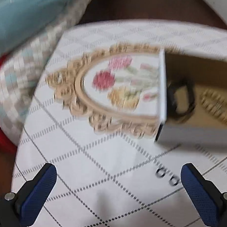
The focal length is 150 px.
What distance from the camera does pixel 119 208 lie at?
17.6 cm

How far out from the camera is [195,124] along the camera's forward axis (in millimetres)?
211

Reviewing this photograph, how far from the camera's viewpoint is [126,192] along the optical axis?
186mm

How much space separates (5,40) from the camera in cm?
28.7

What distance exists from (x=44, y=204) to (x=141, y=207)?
0.489ft

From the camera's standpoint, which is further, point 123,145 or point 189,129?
point 123,145

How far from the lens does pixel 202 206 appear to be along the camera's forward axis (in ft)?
0.216

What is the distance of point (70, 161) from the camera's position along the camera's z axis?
217 mm

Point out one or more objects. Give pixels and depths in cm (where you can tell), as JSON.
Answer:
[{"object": "beaded bracelet", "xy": [224, 108]}, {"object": "blue quilt", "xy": [18, 14], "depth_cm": 28.9}, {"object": "round table", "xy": [92, 150], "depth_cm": 22.1}, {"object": "black band", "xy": [181, 101]}, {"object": "flower medallion", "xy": [117, 86], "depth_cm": 26.7}, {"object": "white cardboard box", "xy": [210, 136], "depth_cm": 16.0}]

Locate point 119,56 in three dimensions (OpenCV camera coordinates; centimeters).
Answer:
(1.2, -12.0, 30.2)

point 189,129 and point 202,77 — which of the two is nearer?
point 189,129

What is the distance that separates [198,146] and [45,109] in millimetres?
274

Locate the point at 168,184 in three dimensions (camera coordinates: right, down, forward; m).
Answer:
(0.076, 0.096, 0.181)

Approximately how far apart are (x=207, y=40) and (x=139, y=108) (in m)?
0.270

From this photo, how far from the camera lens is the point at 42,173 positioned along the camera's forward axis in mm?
90

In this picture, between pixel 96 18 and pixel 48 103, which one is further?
pixel 96 18

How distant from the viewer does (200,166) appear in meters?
0.183

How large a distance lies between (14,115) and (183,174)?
0.342 metres
